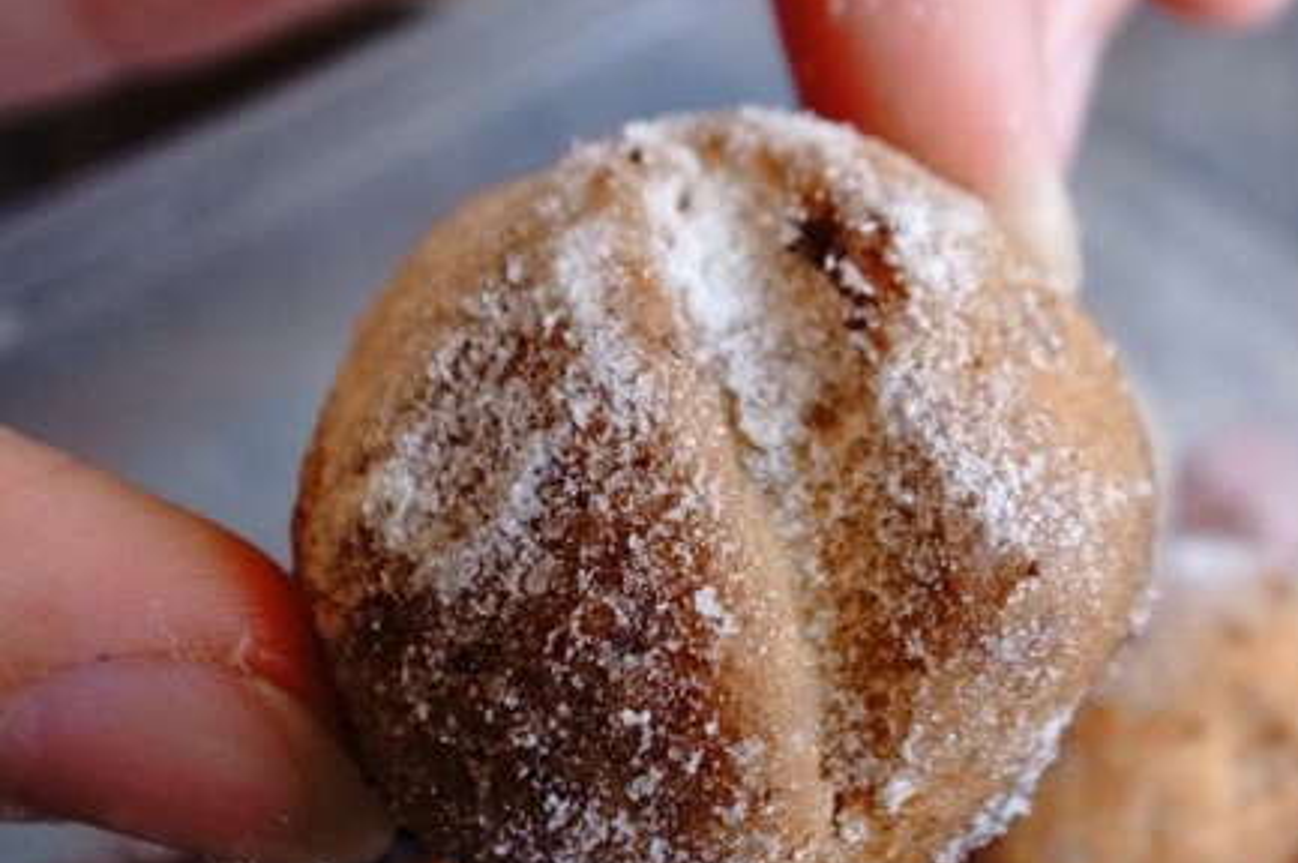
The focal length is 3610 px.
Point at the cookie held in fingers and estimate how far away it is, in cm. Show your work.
Position in the image: (720, 531)
Endpoints: (379, 777), (1056, 286)
Size in pixels = √((1056 - 379)² + (777 - 286)²) = 836 px
True size ≈ 3.9 cm
Distance = focal length × true size / size in pixels = 3610 × 3.9 / 836 = 16.8 cm
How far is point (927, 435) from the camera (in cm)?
16.9
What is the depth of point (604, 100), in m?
0.286
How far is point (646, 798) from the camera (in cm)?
16.6
